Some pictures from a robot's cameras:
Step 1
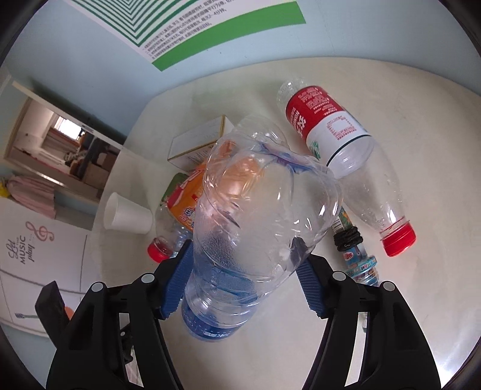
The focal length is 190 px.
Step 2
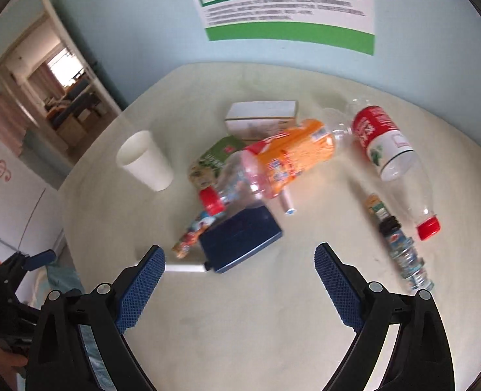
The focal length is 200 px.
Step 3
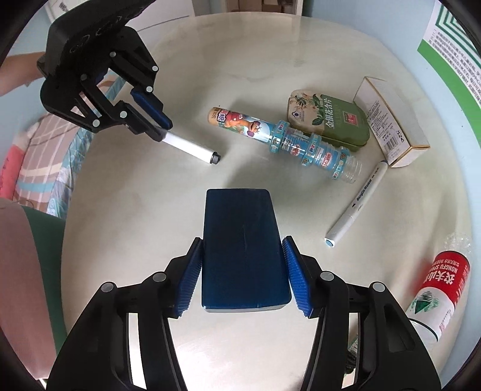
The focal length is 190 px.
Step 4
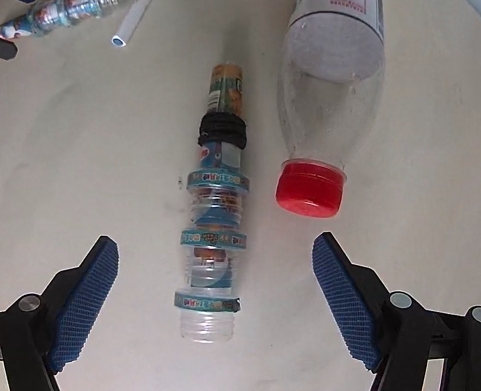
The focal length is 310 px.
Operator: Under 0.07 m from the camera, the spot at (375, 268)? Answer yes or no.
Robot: No
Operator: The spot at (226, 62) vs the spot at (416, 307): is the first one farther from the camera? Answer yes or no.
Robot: Yes
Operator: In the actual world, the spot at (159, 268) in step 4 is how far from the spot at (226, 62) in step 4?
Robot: 0.14 m
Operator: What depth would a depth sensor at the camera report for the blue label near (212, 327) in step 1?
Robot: 0.11 m
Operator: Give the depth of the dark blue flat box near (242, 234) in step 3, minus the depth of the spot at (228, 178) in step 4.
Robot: -0.04 m
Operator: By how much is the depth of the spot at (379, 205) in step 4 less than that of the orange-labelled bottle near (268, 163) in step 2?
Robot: 0.03 m
